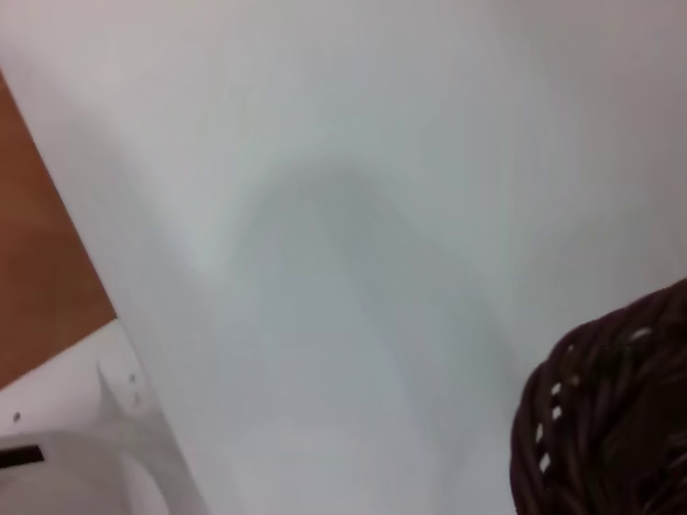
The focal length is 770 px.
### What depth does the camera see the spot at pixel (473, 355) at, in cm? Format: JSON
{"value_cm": 29.7}

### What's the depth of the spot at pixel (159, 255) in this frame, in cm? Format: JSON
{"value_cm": 32.6}

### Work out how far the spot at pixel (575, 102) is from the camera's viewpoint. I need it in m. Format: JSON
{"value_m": 0.303}

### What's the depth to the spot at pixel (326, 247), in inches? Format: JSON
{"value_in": 12.3}

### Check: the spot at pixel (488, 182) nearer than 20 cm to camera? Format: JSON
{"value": false}

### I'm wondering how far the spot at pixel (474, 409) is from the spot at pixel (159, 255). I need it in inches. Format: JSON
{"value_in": 5.6}

